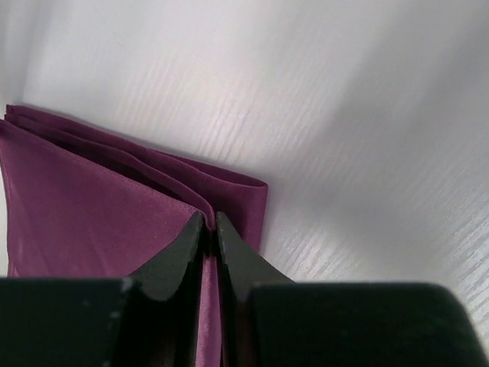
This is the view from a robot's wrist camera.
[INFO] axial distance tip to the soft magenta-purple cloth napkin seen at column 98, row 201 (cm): 5
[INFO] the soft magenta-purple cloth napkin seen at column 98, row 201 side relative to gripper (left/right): left
